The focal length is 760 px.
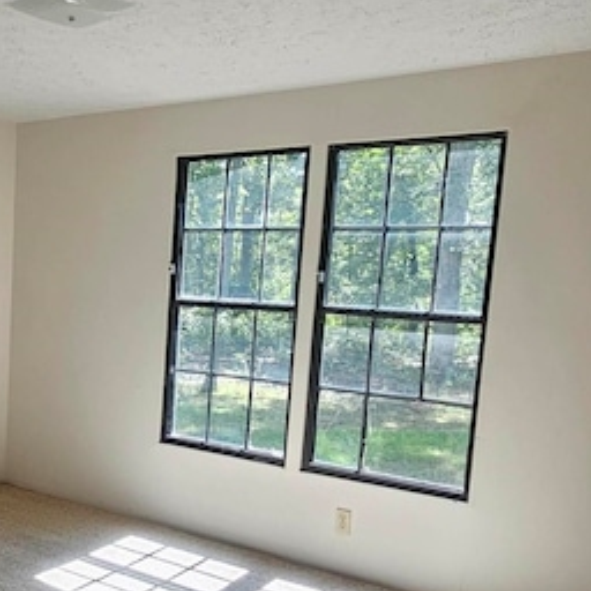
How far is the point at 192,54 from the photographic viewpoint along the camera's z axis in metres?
3.20

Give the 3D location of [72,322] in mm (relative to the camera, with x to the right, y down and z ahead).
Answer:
(-1321, 156, 4365)

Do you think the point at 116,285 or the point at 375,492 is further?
the point at 116,285

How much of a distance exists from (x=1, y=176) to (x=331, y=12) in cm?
257

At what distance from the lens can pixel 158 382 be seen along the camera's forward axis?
408cm

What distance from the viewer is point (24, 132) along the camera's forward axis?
15.0 feet

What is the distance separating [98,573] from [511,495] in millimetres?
1803

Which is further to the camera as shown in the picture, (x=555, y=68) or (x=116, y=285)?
(x=116, y=285)

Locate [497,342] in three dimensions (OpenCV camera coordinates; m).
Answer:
(0.79, 0.21, 3.39)

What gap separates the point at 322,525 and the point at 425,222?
1.46 meters

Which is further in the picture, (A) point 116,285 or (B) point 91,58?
(A) point 116,285

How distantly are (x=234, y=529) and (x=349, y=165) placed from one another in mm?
1873

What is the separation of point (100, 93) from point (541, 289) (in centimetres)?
223

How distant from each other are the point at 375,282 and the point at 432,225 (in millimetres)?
340

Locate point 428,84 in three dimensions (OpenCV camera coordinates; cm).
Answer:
(51, -87, 355)

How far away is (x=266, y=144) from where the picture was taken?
152 inches

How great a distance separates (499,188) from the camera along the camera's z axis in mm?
3413

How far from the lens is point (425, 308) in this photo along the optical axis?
11.6 ft

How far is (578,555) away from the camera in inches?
127

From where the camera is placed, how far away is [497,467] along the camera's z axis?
3.37 meters

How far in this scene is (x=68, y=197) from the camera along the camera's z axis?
4384mm
